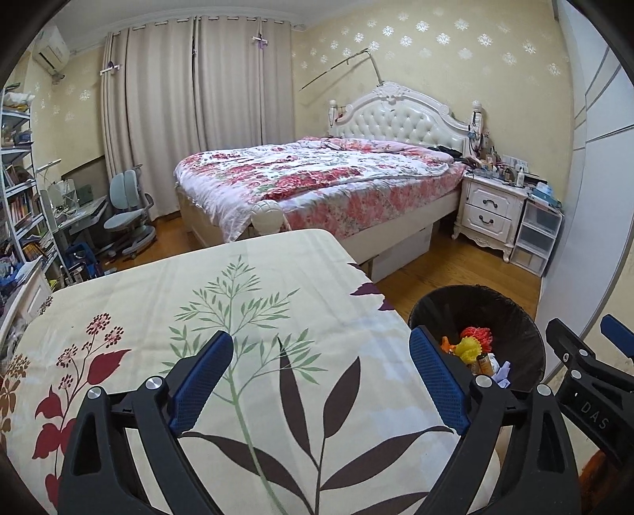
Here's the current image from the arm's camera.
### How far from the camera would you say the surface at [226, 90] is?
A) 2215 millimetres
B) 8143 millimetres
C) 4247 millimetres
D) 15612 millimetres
A)

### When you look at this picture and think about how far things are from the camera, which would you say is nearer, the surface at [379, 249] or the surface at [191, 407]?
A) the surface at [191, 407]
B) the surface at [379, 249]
A)

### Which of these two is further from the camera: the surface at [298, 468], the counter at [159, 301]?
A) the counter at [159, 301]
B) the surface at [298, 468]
A)

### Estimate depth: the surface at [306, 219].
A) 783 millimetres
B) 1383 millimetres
A)

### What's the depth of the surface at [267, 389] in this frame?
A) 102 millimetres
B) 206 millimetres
B)

